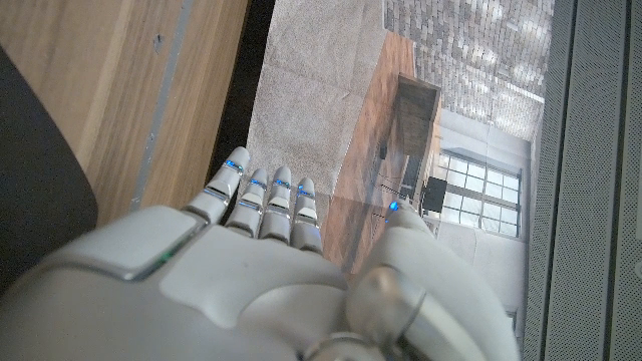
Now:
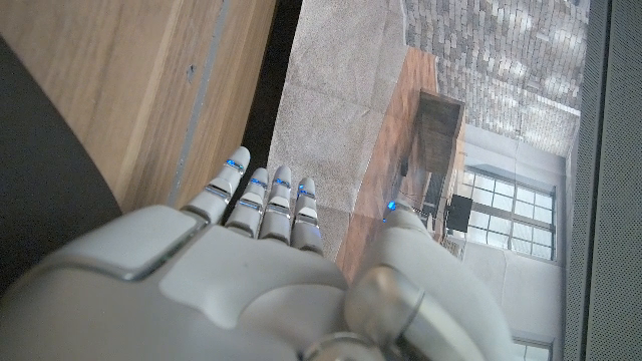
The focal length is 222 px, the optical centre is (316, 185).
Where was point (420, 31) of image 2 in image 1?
[398, 16]
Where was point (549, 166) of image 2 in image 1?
[516, 150]
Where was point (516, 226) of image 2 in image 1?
[486, 206]
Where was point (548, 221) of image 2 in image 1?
[514, 201]
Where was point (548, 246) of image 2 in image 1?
[514, 224]
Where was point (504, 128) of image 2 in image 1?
[477, 113]
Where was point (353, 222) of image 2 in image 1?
[333, 204]
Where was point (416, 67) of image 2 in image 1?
[395, 52]
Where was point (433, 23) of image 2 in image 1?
[411, 8]
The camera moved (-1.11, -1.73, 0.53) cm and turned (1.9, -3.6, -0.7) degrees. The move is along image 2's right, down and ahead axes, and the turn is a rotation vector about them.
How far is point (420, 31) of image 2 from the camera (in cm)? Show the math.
In image 1: (398, 16)
Lens distortion: small, but non-square pixels can throw off triangulation
Depth by eye ≈ 52.6 cm
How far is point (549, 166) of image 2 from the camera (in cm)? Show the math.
In image 1: (516, 150)
Lens distortion: small
With the camera's turn undone = (516, 150) rotated by (-1.9, 3.6, 0.7) degrees = (542, 158)
Disparity in y = 158 - 166 = -8 px, too small to triangulate
Depth by eye ≈ 56.9 cm
